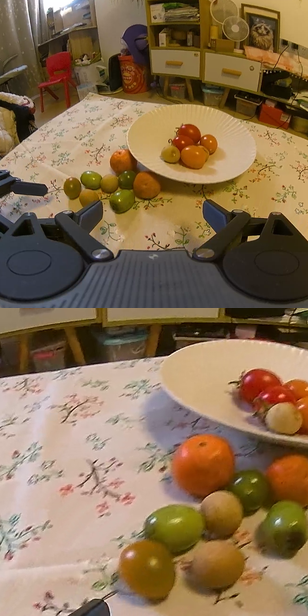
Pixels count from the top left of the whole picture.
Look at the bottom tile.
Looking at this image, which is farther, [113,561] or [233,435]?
[233,435]

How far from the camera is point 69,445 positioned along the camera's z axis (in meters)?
0.302

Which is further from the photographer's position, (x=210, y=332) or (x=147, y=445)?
(x=210, y=332)

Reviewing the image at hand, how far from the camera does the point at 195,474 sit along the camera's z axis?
0.768 ft

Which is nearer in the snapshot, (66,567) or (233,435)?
(66,567)

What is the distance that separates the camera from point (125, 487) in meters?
0.259

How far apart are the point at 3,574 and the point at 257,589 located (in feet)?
0.495

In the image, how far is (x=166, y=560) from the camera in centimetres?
18.4

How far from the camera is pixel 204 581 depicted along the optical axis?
0.183m

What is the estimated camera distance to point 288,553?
0.203m

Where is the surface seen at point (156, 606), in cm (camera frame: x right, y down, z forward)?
(0.0, 7.5, 18.2)

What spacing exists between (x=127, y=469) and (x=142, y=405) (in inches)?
3.80

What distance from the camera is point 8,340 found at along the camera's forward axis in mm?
1213

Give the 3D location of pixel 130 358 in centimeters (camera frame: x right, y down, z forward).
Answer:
(-9.1, -36.5, 125.8)

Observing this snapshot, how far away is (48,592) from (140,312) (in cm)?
109.1

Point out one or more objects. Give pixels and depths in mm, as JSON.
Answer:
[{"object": "white plate", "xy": [192, 382], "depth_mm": 327}, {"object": "olive tomato", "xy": [146, 569], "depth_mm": 179}, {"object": "pale round fruit", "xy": [283, 417], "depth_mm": 261}]

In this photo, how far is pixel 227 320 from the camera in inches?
45.66
